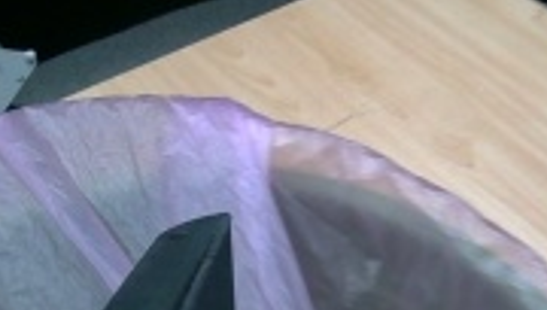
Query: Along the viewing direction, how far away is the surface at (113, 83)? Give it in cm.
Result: About 55.3 cm from the camera.
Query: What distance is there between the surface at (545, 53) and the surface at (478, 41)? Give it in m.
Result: About 0.055 m.
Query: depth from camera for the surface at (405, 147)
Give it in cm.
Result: Looks like 46.2 cm.
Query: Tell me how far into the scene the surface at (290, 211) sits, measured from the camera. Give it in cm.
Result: I'd estimate 17.7 cm.
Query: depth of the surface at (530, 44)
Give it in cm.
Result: I'd estimate 52.9 cm.
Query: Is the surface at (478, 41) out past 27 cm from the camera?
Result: yes
